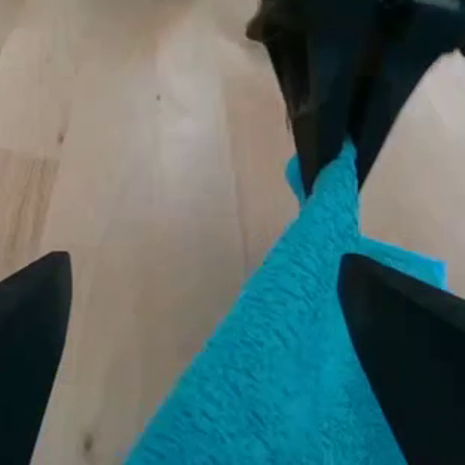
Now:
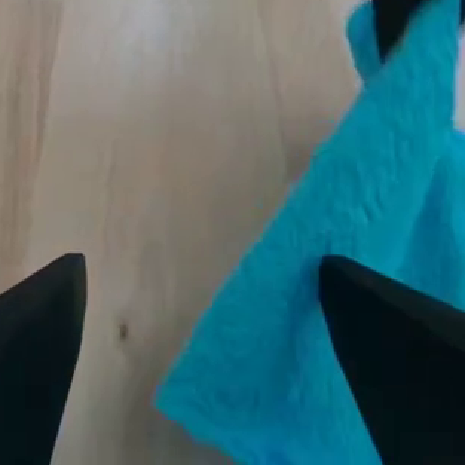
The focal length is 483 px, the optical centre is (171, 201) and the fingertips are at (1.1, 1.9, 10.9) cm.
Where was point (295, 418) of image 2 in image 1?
out of view
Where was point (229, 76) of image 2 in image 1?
[200, 214]
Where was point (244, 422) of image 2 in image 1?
out of view
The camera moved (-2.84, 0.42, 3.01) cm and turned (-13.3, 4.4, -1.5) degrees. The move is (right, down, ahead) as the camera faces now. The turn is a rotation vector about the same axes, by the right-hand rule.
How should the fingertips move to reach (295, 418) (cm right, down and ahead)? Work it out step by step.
Same point in image 1: out of view, so can't triangulate
Estimated depth ≈ 11.1 cm
Right of the camera = (x - centre x) * depth / focal length = (295 - 171) * 11.1 / 483 = 2.8 cm
Down from the camera = (y - centre y) * depth / focal length = (418 - 201) * 11.1 / 483 = 5.0 cm
From the fingertips = (right, down, depth) - fingertips = (2.8, 5.0, 11.1) - (1.1, 1.9, 10.9) = (1.7, 3.1, 0.2) cm
Between the fingers? no
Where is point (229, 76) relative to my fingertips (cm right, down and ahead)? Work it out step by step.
Same point in image 1: (200, 214)
Lens distortion: small
Without the rotation = (200, 214) rotated by (13.3, -4.4, 1.5) degrees = (164, 101)
Parallax in x = 164 - 229 = -65 px
Pixels from centre = 164 - 171 = -7 px
Depth = (focal length * move right - pixels from centre * move ahead) / parallax = (483 * (-2.84) - (-7) * 3.01) / (-65) = (-1371.72 - (-21.07)) / (-65) = -1350.65 / (-65) = 20.8 cm
Right of the camera = (x - centre x) * depth / focal length = (229 - 171) * 20.8 / 483 = 2.5 cm
Down from the camera = (y - centre y) * depth / focal length = (76 - 201) * 20.8 / 483 = -5.4 cm
From the fingertips = (right, down, depth) - fingertips = (2.5, -5.4, 20.8) - (1.1, 1.9, 10.9) = (1.4, -7.3, 9.9) cm
Between the fingers? no
